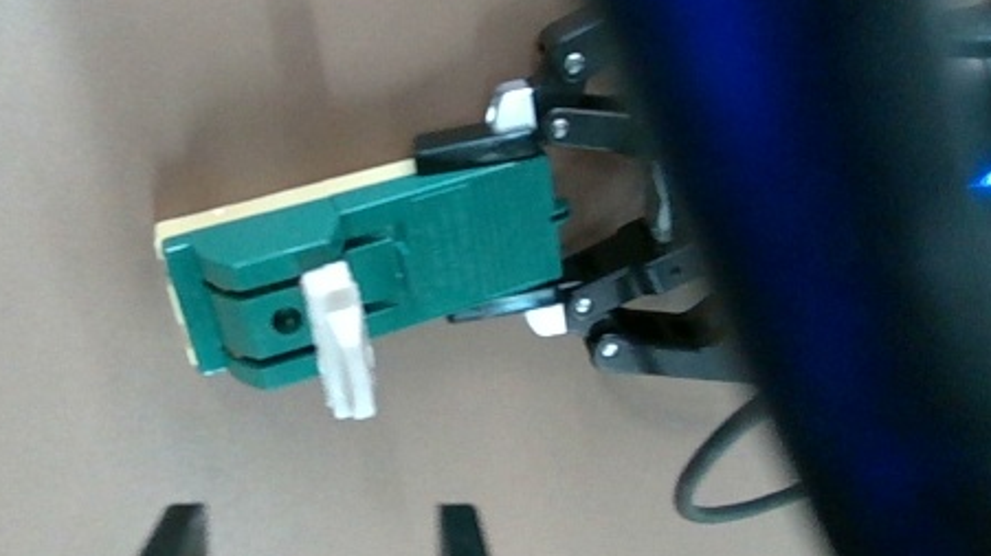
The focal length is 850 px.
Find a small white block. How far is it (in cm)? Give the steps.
Position in the image: (330, 288)
Endpoints: (325, 266), (357, 419)
Size in pixels = sqrt((357 - 325)^2 + (419 - 266)^2) = 156 px
Real size ≈ 4.1 cm
Distance from the camera = focal length * real size / size in pixels = 850 * 4.1 / 156 = 22.3 cm
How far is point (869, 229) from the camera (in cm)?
20.5
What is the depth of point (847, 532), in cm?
22.3
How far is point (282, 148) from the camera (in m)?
0.264
